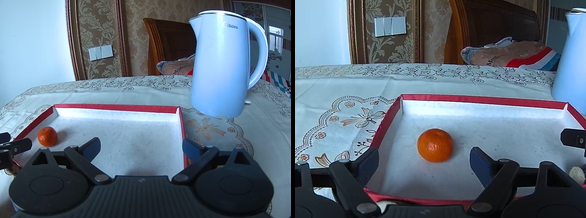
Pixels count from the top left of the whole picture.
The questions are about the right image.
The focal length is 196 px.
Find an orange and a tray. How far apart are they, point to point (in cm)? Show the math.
Orange: at (435, 145), depth ≈ 21.5 cm
Tray: at (484, 99), depth ≈ 31.4 cm
Offset across the image ≈ 10.2 cm
Depth offset = 31.4 - 21.5 = 9.9 cm
Straight-line distance = √(offset across the image² + depth offset²) = √(10.2² + 9.9²) = 14.2 cm
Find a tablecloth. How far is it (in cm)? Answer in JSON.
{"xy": [296, 102], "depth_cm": 36.0}
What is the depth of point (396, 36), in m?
0.937
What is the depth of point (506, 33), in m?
1.550
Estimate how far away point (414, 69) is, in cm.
54.8
